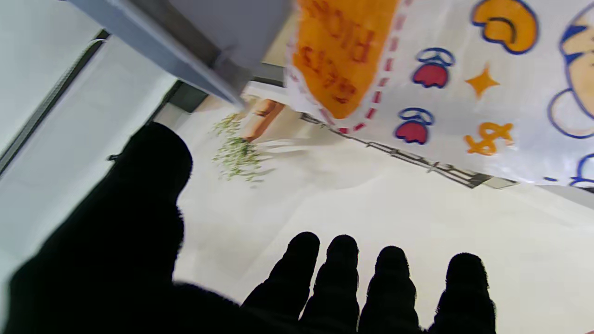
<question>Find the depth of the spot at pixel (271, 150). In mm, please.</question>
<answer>Roughly 599 millimeters from the viewpoint.</answer>
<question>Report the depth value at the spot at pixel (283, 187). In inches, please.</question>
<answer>The spot at pixel (283, 187) sits about 20.8 inches away.</answer>
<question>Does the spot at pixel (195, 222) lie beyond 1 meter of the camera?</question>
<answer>No</answer>
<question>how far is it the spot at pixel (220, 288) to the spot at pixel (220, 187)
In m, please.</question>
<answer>I'd say 0.227 meters.</answer>
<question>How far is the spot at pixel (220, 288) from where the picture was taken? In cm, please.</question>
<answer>The depth is 45.1 centimeters.</answer>
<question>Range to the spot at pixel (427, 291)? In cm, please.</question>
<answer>It's about 37.3 centimeters away.</answer>
